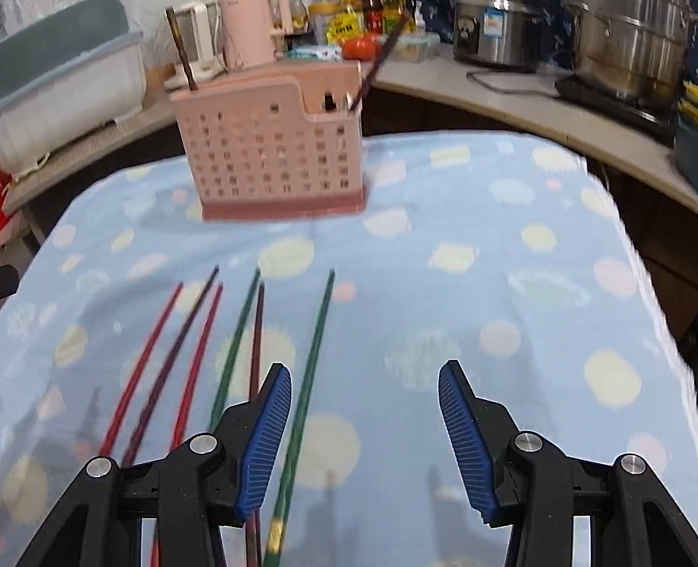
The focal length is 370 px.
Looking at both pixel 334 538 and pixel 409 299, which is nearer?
pixel 334 538

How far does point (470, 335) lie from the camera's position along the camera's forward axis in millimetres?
250

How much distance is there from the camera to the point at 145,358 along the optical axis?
266 millimetres

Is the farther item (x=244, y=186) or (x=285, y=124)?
(x=244, y=186)

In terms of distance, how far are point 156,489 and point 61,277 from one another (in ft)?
1.422

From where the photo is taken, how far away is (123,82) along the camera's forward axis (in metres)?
0.572

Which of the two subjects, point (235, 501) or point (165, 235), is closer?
point (235, 501)

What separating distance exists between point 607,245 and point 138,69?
0.863 metres

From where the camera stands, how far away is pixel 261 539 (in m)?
0.167

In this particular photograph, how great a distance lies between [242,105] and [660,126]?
0.729 meters

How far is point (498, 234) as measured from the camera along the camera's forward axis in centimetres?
31.8

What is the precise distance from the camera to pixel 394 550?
15.7 cm

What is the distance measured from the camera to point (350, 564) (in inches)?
6.06

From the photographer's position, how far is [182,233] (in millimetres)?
381

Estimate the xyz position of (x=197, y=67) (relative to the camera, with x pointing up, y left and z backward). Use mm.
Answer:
(543, 391, -765)

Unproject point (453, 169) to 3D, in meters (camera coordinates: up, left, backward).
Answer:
(0.131, -0.119, -0.401)

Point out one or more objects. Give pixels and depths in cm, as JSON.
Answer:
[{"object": "curved counter", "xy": [542, 120], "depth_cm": 52.1}, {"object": "cloth-covered table", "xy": [512, 299], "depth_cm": 26.6}, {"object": "pink perforated utensil holder", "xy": [276, 152], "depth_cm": 33.2}]

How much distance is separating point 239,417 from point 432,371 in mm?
172
